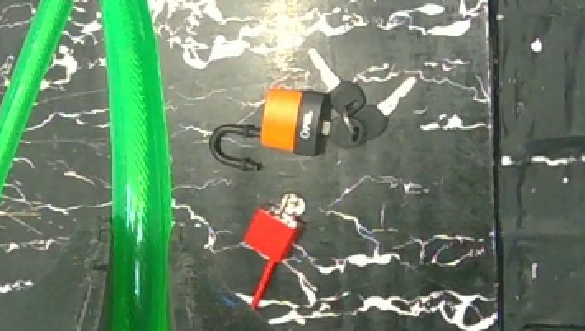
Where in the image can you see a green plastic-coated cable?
(137,116)

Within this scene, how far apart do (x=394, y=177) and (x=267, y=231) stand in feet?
0.321

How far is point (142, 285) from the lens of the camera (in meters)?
0.136

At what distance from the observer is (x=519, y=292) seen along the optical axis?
528mm

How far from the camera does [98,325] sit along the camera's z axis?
0.308 ft

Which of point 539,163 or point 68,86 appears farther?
point 68,86

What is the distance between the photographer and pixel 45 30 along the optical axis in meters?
0.242

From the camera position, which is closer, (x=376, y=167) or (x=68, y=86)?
(x=376, y=167)

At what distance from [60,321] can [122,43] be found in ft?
0.280

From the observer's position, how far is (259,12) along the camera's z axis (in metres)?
0.532

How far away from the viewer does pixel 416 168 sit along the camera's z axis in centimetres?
52.7

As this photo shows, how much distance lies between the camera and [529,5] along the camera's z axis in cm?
50.2

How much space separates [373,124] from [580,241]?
154 millimetres

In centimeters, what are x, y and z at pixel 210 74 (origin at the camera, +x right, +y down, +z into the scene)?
(-6.4, -6.9, 54.4)

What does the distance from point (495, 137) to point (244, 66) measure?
7.12 inches

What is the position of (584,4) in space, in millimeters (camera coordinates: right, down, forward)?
(182, -104, 497)

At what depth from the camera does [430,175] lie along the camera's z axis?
0.526 metres
